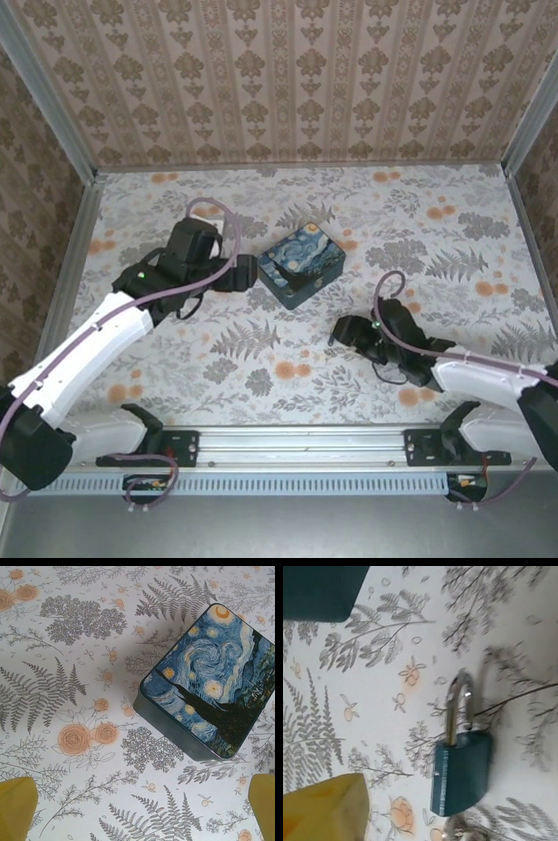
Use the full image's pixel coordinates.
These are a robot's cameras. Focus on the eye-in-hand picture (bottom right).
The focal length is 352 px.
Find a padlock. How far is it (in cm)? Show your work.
Pixel: (462, 770)
Edge pixels: (458, 813), (469, 674)
Size in the image = √((469 − 458)² + (813 − 674)²) = 139 px
Real size ≈ 5.1 cm
Depth = focal length × real size ÷ size in the image = 352 × 5.1 ÷ 139 = 12.9 cm
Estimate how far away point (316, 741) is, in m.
0.233
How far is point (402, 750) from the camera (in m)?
0.169
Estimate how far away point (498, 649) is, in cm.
12.9
